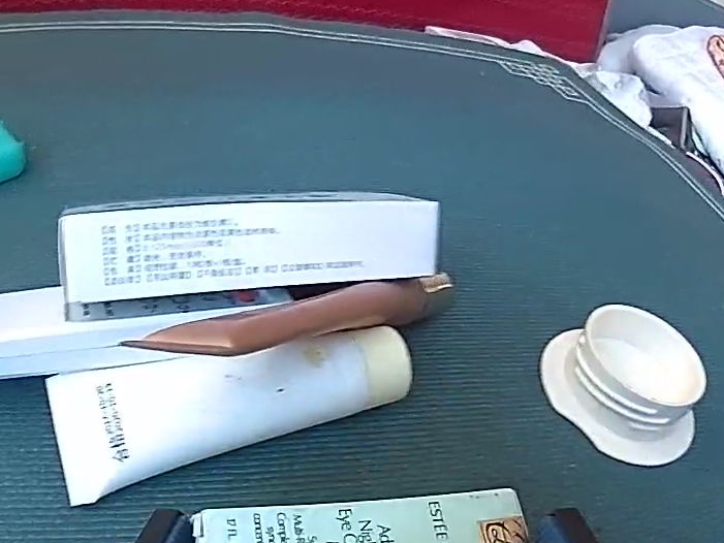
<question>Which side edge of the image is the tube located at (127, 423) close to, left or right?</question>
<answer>left</answer>
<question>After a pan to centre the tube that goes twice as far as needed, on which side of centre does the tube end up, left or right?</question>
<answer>right</answer>
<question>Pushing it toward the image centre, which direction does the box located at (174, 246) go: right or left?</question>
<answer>right</answer>
